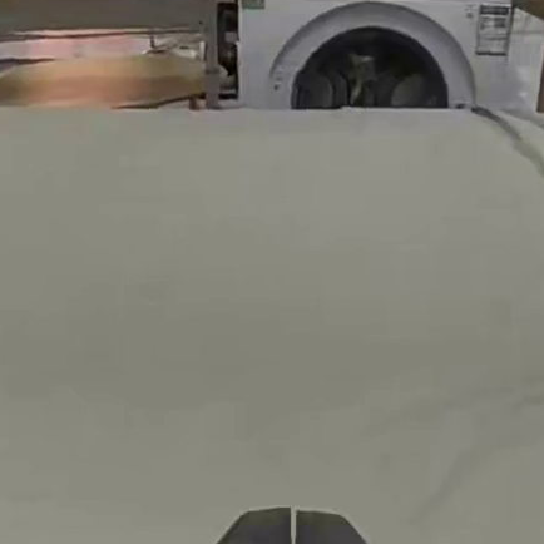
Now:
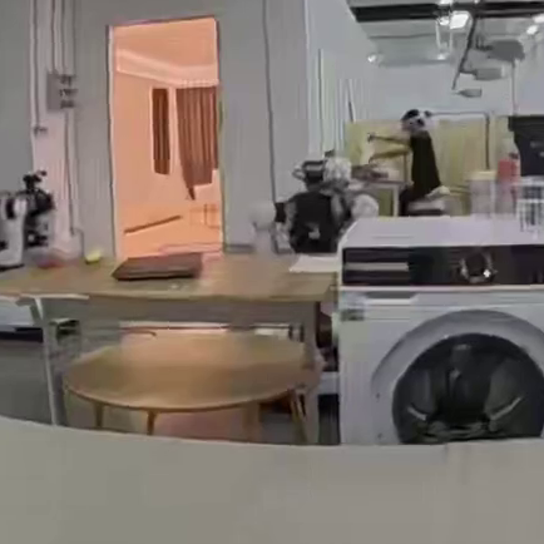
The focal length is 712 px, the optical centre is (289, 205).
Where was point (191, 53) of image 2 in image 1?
out of view
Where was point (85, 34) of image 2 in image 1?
out of view
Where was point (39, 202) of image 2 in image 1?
out of view
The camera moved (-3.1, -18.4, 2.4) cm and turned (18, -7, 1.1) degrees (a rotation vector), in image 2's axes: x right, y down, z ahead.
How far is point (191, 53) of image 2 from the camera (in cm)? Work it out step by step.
In image 1: out of view, so can't triangulate
Depth ~ 713.1 cm
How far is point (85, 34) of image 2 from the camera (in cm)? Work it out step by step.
In image 1: out of view, so can't triangulate
Depth ~ 667.9 cm
